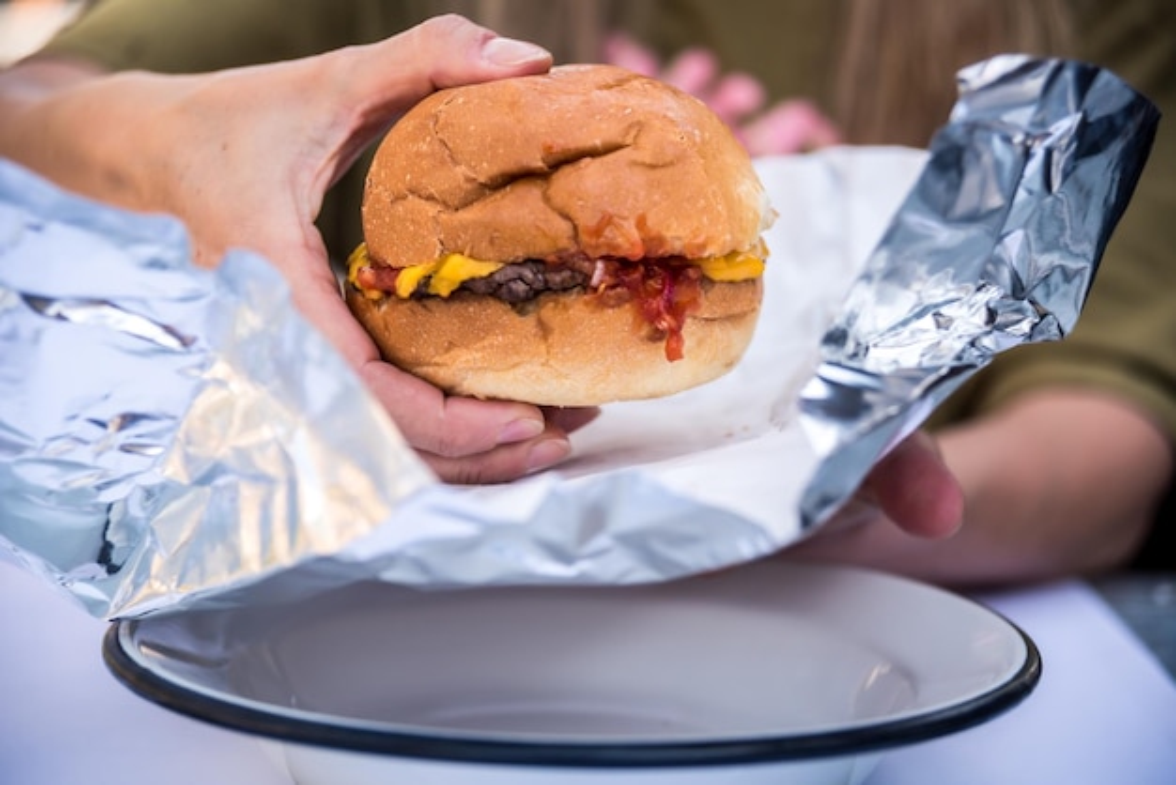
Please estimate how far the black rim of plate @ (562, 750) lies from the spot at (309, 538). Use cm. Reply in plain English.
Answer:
Straight-line distance, the black rim of plate @ (562, 750) to the spot at (309, 538): 7.8cm.
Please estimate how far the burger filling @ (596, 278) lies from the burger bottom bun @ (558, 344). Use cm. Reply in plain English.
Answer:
Straight-line distance, the burger filling @ (596, 278) to the burger bottom bun @ (558, 344): 2.1cm.
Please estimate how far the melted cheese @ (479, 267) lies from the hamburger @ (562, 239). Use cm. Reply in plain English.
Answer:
Straight-line distance, the melted cheese @ (479, 267) to the hamburger @ (562, 239): 2.5cm.
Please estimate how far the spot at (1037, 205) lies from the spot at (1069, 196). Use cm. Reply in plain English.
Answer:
Straight-line distance, the spot at (1037, 205) to the spot at (1069, 196): 1.4cm.
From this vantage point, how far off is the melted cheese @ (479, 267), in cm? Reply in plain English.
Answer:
In this image, the depth of the melted cheese @ (479, 267) is roughly 52.6cm.
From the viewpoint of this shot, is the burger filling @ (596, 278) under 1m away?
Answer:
Yes
